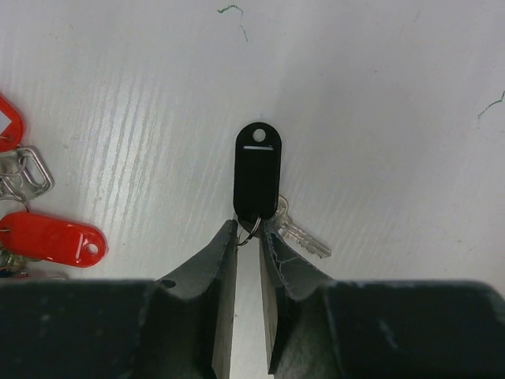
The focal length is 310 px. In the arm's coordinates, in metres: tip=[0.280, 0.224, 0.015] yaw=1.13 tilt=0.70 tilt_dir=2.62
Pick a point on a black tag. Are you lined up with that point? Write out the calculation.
Black tag: at (258, 145)
Where the gripper would land if lowered vertically: (248, 223)
Gap right in the picture ~ 0.005 m
Gap up in the picture ~ 0.038 m
Picture right, in the arm's axes = (cos(yaw), sin(yaw)) = (cos(1.13), sin(1.13)) = (0.427, 0.904)
Picture up, in the arm's axes = (-sin(yaw), cos(yaw)) = (-0.904, 0.427)
Move = gap right * picture right + gap up * picture up = 0.005 * (0.427, 0.904) + 0.038 * (-0.904, 0.427) = (-0.032, 0.021) m
New position = tip + move = (0.280, 0.224) + (-0.032, 0.021) = (0.248, 0.245) m
Distance to move = sqrt((-0.032)**2 + 0.021**2) = 0.038 m
Lined up (within 0.02 m)? 0.038 >= 0.02, so no
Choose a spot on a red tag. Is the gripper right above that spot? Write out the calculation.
Red tag: at (28, 234)
Where the gripper would land if lowered vertically: (248, 223)
Gap right in the picture ~ -0.106 m
Gap up in the picture ~ -0.003 m
Picture right, in the arm's axes = (cos(yaw), sin(yaw)) = (cos(1.13), sin(1.13)) = (0.427, 0.904)
Picture up, in the arm's axes = (-sin(yaw), cos(yaw)) = (-0.904, 0.427)
Move = gap right * picture right + gap up * picture up = -0.106 * (0.427, 0.904) + (-0.003) * (-0.904, 0.427) = (-0.043, -0.097) m
New position = tip + move = (0.280, 0.224) + (-0.043, -0.097) = (0.237, 0.127) m
Distance to move = sqrt((-0.043)**2 + (-0.097)**2) = 0.106 m
Lined up (within 0.02 m)? 0.106 >= 0.02, so no
